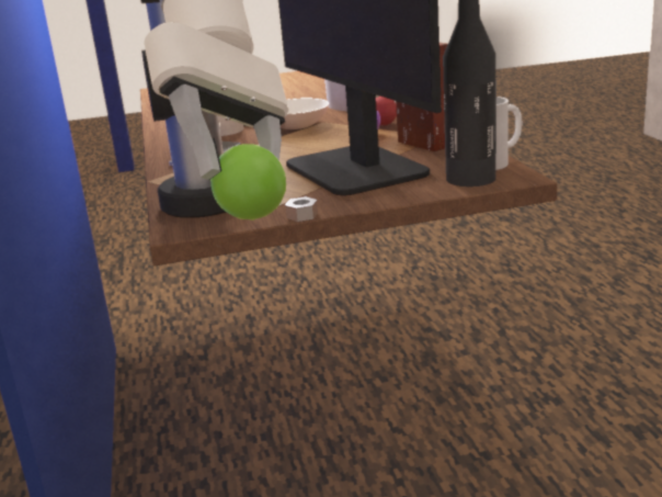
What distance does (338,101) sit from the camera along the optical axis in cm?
168.3

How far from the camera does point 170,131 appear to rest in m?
1.10

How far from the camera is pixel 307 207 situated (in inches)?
41.94

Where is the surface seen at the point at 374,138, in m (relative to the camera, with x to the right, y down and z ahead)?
(0.069, -0.174, 1.234)

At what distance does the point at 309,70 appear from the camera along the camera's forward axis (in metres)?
1.33

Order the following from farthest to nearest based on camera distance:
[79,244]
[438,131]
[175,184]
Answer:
[79,244] → [438,131] → [175,184]

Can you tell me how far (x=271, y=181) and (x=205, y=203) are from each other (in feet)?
1.60

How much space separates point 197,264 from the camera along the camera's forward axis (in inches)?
115.65

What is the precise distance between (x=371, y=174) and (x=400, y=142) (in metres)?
0.22

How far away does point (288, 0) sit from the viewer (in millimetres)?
1339

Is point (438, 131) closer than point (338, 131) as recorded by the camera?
Yes

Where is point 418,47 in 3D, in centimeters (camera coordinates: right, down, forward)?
(11.3, -26.0, 100.4)

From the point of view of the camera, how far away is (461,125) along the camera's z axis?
3.662 ft

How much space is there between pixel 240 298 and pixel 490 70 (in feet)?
5.53

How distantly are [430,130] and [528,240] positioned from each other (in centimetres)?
167.9

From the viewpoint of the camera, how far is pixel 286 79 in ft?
6.85

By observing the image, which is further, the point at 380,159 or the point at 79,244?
the point at 79,244
